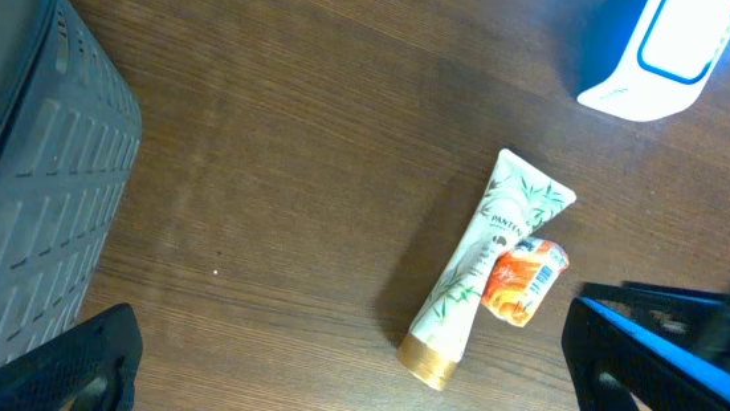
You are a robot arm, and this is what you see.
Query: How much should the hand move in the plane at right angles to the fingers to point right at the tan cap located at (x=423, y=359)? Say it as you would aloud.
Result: right: six centimetres, down: twenty-two centimetres
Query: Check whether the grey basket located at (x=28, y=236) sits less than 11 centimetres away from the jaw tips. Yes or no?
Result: no
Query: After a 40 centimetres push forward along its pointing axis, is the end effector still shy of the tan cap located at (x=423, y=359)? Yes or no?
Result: no
